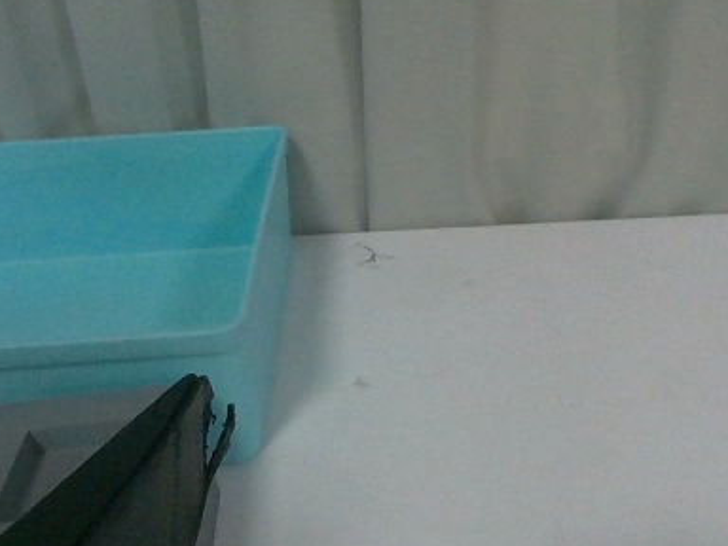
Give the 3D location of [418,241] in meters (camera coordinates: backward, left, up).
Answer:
(-0.613, -0.044, 0.026)

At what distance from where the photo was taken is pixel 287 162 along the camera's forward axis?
22.44 inches

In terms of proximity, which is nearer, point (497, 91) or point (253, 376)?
point (253, 376)

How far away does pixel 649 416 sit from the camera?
0.450 metres

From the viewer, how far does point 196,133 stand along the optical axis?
56.0 centimetres

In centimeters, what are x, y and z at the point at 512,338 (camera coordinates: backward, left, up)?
(-51.4, -10.2, -4.4)

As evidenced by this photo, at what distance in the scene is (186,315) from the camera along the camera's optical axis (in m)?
0.550

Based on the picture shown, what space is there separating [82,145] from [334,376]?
25.7cm

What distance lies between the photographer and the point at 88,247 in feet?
2.018

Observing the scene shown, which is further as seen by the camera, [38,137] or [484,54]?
[38,137]

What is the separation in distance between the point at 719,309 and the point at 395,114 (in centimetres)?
27.4

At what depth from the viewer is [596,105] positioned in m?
0.563

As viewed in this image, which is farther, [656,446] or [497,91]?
[497,91]

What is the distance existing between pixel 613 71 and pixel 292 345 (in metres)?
0.308

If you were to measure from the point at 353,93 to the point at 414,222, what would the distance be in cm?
12.5

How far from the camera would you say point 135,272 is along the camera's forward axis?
23.52 inches

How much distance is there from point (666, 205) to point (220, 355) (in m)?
0.418

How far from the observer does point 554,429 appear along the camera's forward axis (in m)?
0.447

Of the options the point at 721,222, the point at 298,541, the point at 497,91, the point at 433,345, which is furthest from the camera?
the point at 721,222

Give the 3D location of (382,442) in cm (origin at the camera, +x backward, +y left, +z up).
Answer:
(-44.9, -1.1, -9.8)

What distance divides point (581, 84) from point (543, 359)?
21.2 cm

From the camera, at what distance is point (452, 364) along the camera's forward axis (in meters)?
0.497

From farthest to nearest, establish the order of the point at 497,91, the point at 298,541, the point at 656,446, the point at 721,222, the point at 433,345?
the point at 721,222, the point at 497,91, the point at 433,345, the point at 656,446, the point at 298,541
